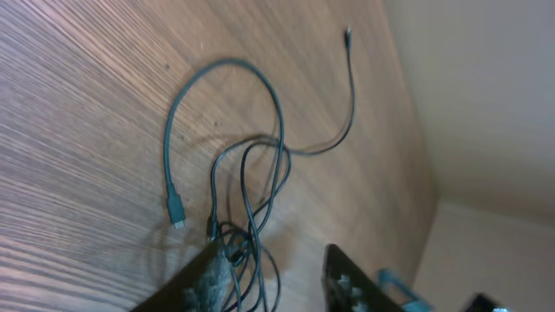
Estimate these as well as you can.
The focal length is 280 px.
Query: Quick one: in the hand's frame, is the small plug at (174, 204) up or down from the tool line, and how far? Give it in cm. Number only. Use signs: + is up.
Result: -7.2
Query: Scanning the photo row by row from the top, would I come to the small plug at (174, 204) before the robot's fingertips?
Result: yes
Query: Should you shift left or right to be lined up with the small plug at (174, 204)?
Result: left
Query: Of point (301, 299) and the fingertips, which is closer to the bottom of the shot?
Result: point (301, 299)
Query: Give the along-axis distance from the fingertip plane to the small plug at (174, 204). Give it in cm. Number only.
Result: 13.0
